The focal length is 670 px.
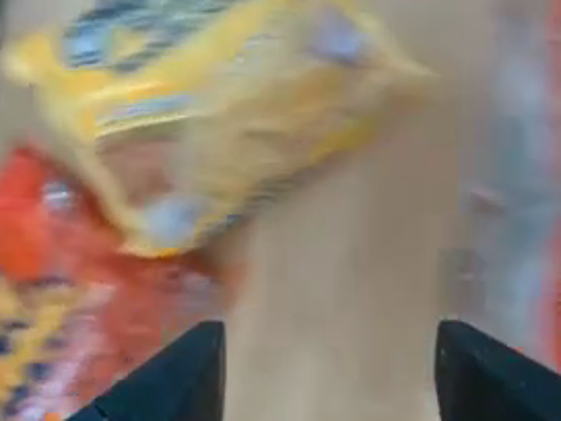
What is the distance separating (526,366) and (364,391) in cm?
23.2

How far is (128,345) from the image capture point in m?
0.286

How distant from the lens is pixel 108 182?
286mm

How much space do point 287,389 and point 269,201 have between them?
89mm

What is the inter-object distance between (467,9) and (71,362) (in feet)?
0.782

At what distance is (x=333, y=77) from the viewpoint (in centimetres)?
28.2

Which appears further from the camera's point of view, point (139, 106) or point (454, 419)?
point (139, 106)

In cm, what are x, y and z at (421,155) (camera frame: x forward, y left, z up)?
(31.1, -6.5, 2.5)

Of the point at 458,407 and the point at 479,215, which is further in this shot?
the point at 479,215

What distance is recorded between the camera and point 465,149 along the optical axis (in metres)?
0.309

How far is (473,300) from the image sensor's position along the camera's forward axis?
30.6cm

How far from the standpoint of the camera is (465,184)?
12.12 inches

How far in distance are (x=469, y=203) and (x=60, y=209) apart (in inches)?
7.18

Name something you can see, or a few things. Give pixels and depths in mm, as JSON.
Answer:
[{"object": "yellow packet", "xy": [219, 81], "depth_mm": 282}, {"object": "red packet", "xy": [15, 337], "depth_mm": 287}]

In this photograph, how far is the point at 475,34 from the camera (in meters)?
0.311

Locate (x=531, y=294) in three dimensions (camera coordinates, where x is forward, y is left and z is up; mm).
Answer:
(303, -113, -38)

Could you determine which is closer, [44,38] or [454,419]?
[454,419]

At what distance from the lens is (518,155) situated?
30.6 cm
